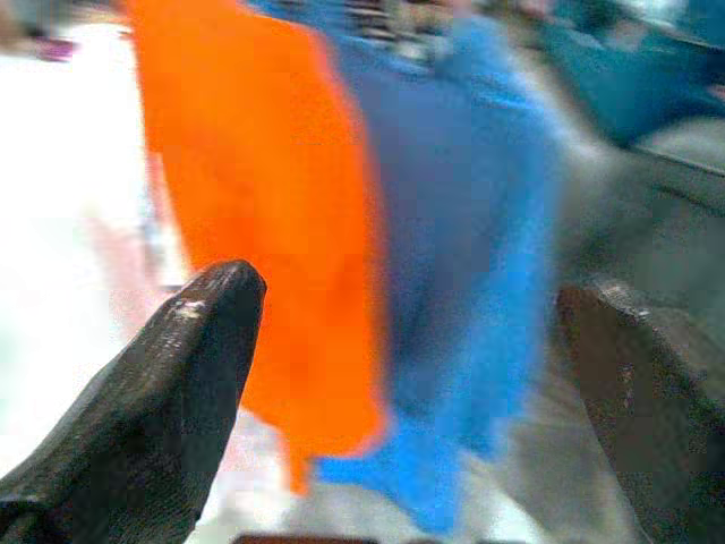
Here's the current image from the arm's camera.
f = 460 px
Given pixel x=599, y=166 and pixel x=155, y=509, return the one closer to the camera. Answer in a sentence.
Pixel x=155, y=509 is closer.
At what distance from the camera does pixel x=220, y=368 appear? Answer in a sentence.
That's 3.1 inches.
Tell me if pixel x=571, y=483 is nearer to the camera than 20 inches. (yes/no)
no
Roughly how far is pixel x=480, y=516 from pixel x=155, y=509 in the actual scene? Tell me briefly.
Roughly 35.6 inches.
Is the camera more than 16 inches away from pixel x=373, y=520? (yes/no)
yes
